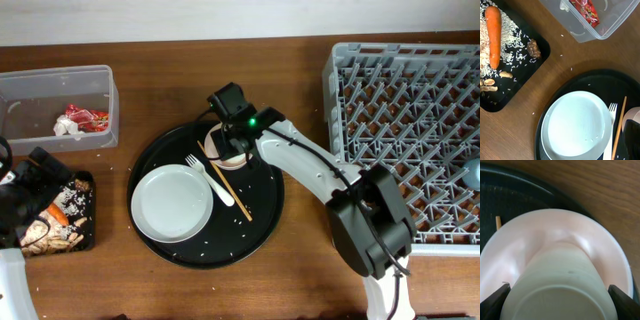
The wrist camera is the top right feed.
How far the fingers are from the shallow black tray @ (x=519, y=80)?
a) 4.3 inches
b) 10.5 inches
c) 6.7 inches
b
